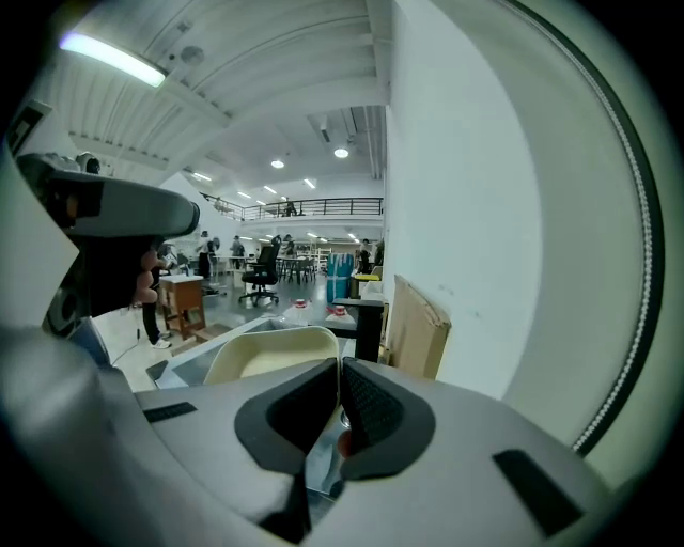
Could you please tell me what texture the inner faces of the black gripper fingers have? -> A bumpy, grid-like texture
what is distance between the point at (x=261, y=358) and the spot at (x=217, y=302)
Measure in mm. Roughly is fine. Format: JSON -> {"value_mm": 3289}
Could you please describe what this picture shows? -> A wide, fisheye view past a gripper with black fingers shows a cream-coloured tray and a large, bright indoor space with people, chairs and an upper railing in the background.
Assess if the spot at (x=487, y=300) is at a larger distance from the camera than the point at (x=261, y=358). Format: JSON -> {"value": false}
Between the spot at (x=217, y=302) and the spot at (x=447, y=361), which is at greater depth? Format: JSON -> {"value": "spot at (x=217, y=302)"}
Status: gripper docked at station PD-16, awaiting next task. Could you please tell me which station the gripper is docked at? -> The gripper is docked at station PD-16.
